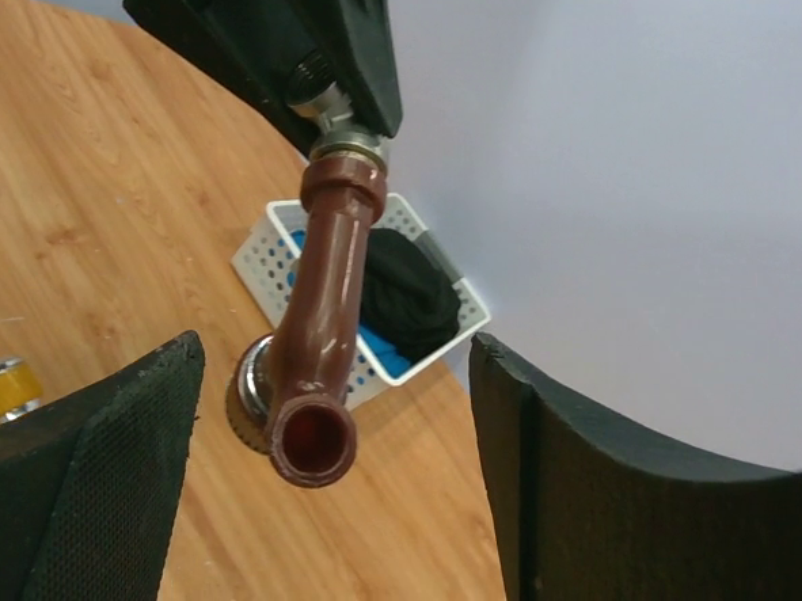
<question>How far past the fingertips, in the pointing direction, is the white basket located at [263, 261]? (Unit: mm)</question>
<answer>Roughly 292mm ahead of the tips.</answer>
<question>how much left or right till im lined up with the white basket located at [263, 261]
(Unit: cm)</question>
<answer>Approximately 8.9cm left.</answer>
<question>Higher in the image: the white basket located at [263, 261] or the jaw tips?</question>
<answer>The white basket located at [263, 261] is higher in the image.</answer>
